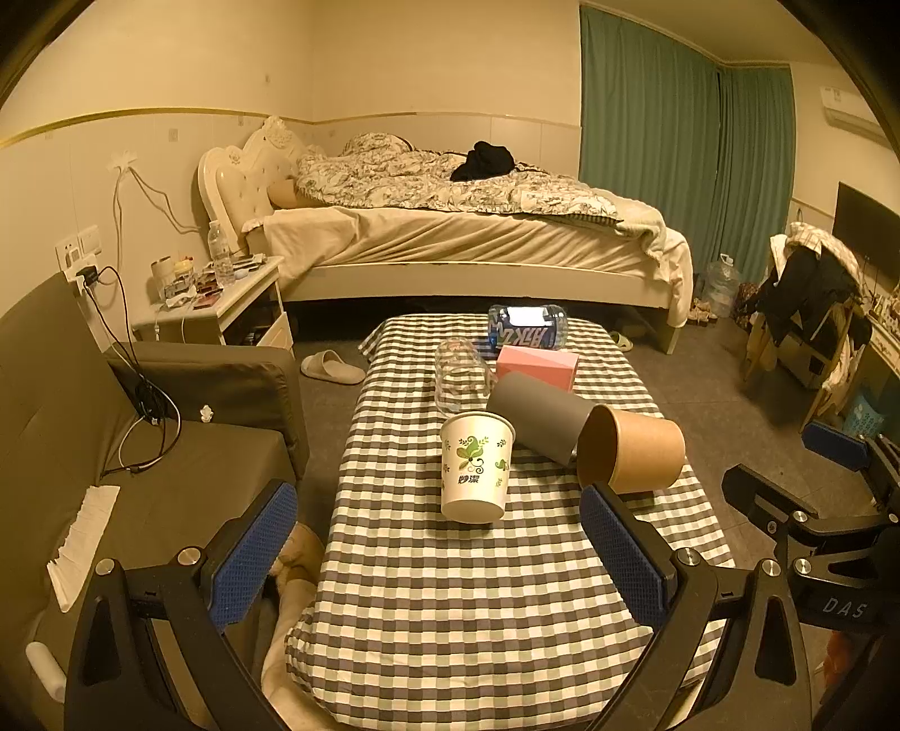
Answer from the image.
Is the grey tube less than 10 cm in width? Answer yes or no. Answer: yes
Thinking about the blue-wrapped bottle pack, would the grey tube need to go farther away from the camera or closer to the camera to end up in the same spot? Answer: farther
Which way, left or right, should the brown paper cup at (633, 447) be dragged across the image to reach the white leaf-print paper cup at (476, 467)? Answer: left
